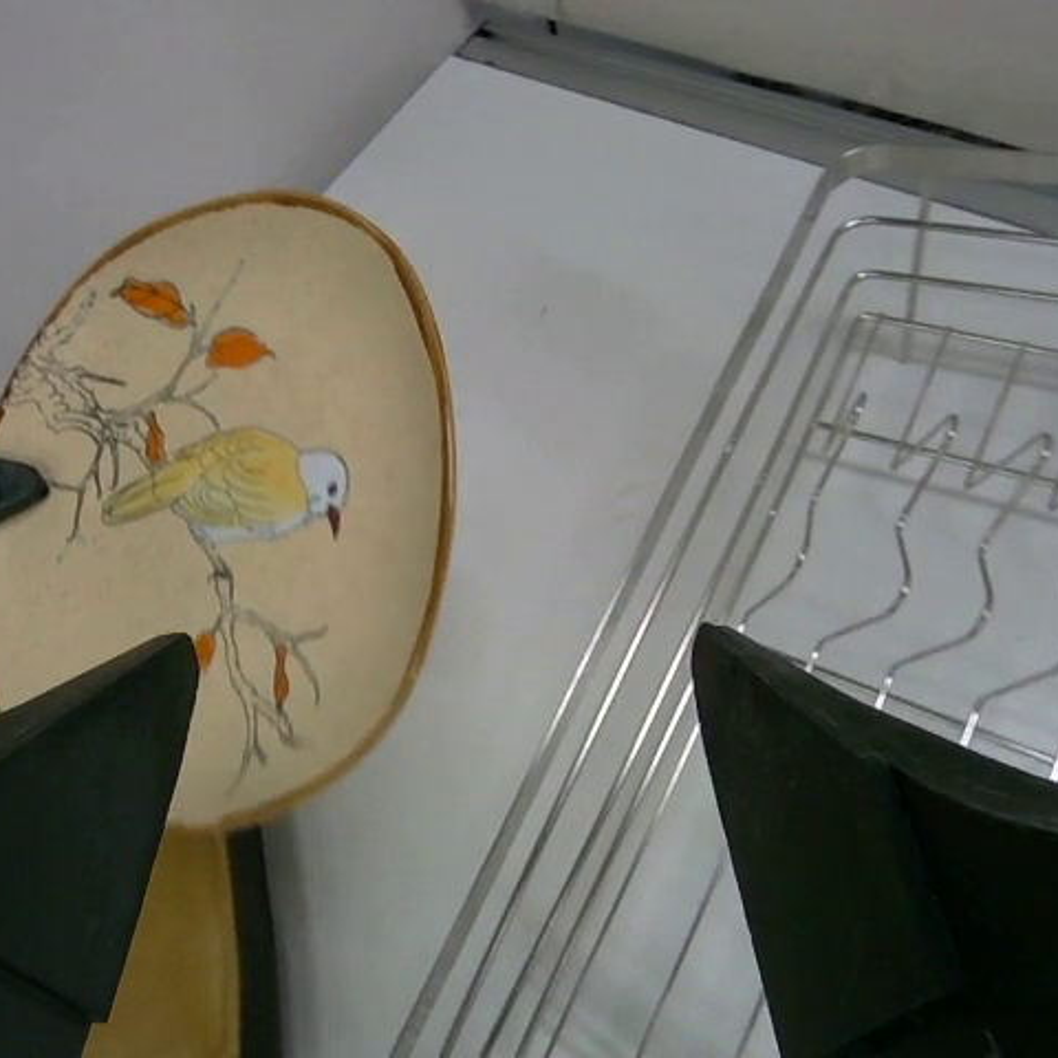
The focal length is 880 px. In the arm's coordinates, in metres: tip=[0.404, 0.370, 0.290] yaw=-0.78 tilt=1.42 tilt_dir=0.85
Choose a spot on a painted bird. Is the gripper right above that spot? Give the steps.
Painted bird: pixel (208, 483)
Spot straight below the gripper: (684, 880)
Offset right in the image: about -0.107 m
Offset up in the image: about 0.097 m
Image right, in the arm's axes = (cos(yaw), sin(yaw)) = (cos(-0.78), sin(-0.78)) = (0.711, -0.703)
Image up, in the arm's axes = (-sin(yaw), cos(yaw)) = (0.703, 0.711)
Move = offset right * image right + offset up * image up = -0.107 * (0.711, -0.703) + 0.097 * (0.703, 0.711) = (-0.008, 0.144) m
Target = tip + move = (0.404, 0.370) + (-0.008, 0.144) = (0.396, 0.514) m
Length of the move = sqrt((-0.008)^2 + 0.144^2) = 0.144 m
Lined up (within 0.02 m)? 0.144 >= 0.02, so no
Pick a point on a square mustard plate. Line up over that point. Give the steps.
Square mustard plate: pixel (184, 970)
Spot straight below the gripper: (684, 880)
Offset right in the image: about -0.240 m
Offset up in the image: about -0.026 m
Image right, in the arm's axes = (cos(yaw), sin(yaw)) = (cos(-0.78), sin(-0.78)) = (0.711, -0.703)
Image up, in the arm's axes = (-sin(yaw), cos(yaw)) = (0.703, 0.711)
Move = offset right * image right + offset up * image up = -0.240 * (0.711, -0.703) + (-0.026) * (0.703, 0.711) = (-0.189, 0.150) m
Target = tip + move = (0.404, 0.370) + (-0.189, 0.150) = (0.215, 0.520) m
Length of the move = sqrt((-0.189)^2 + 0.150^2) = 0.241 m
Lined up already (within 0.02 m)? 0.241 >= 0.02, so no
